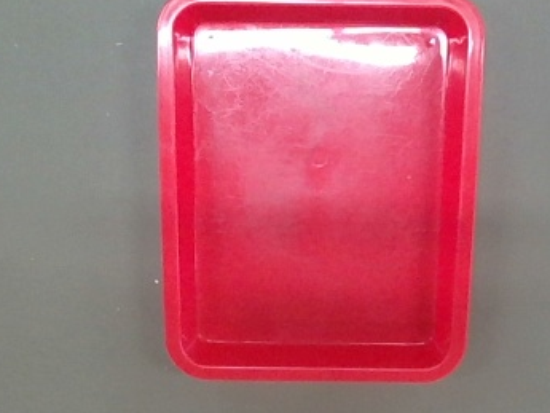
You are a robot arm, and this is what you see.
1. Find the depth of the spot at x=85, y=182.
56.0 cm
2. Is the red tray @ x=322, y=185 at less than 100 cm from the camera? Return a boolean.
True
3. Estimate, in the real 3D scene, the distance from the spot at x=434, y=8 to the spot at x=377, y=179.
14.9 cm
